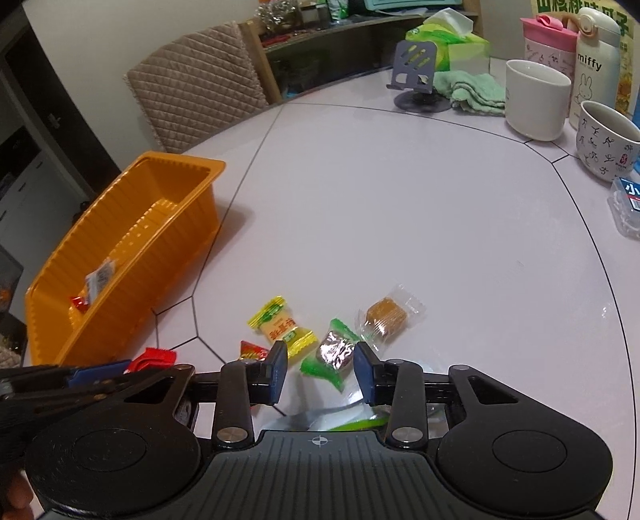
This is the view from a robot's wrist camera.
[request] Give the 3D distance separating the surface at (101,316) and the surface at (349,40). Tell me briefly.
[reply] distance from the surface at (101,316) to the surface at (349,40) is roughly 140.2 cm
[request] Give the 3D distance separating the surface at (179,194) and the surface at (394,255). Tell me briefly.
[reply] distance from the surface at (179,194) to the surface at (394,255) is roughly 26.7 cm
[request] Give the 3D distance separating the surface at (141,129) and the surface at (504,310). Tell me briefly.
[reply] distance from the surface at (141,129) to the surface at (504,310) is roughly 142.9 cm
